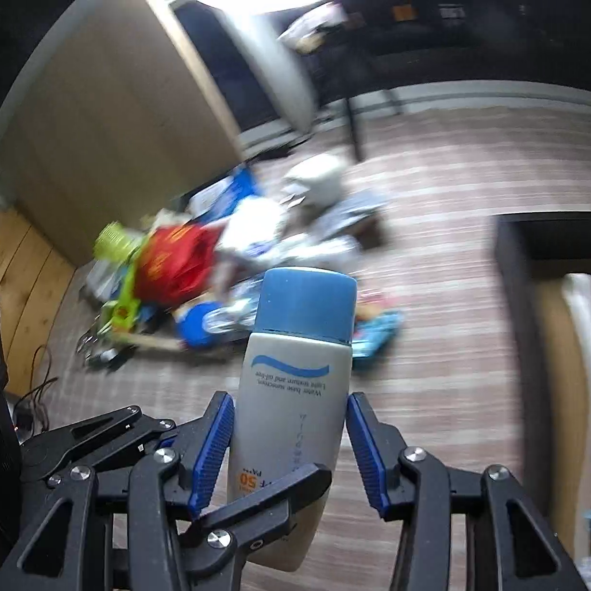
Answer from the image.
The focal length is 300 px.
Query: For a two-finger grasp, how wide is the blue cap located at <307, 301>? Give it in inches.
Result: 1.0 inches
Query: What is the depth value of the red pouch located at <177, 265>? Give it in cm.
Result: 30.0 centimeters
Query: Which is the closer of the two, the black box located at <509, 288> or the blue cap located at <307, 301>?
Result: The blue cap
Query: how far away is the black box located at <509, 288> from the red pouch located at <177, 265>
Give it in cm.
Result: 31.0 centimeters
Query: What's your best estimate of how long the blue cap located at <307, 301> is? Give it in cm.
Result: 3.8 centimeters
